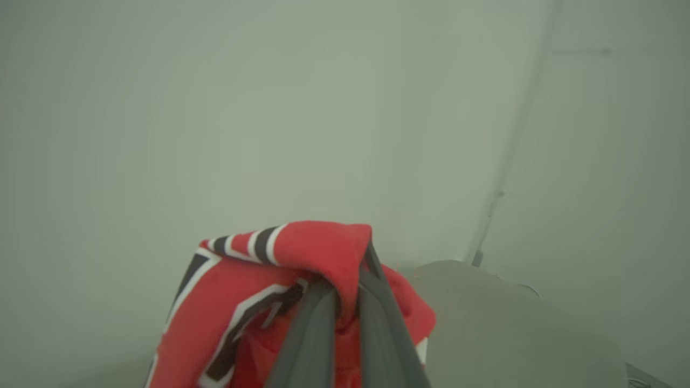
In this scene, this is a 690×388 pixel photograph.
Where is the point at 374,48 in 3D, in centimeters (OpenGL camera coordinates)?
(5.2, 28.3, -44.7)

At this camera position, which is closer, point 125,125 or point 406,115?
point 125,125

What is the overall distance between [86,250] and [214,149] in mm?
221

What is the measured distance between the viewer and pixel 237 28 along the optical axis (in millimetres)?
333

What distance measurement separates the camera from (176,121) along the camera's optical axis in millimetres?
340

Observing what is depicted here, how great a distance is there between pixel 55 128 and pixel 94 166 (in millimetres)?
53

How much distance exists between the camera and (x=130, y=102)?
1.015 feet

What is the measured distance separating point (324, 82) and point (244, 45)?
0.13 metres

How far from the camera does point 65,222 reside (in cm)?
32.4

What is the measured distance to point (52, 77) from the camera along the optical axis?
26.4cm

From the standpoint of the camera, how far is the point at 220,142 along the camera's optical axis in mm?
378

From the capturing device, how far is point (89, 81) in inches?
11.16

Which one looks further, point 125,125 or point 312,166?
point 312,166

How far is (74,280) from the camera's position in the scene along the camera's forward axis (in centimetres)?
35.6

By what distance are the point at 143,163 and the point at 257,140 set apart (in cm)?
15.2

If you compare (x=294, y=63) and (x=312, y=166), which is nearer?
(x=294, y=63)

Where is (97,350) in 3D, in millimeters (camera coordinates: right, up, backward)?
(-401, -222, -412)
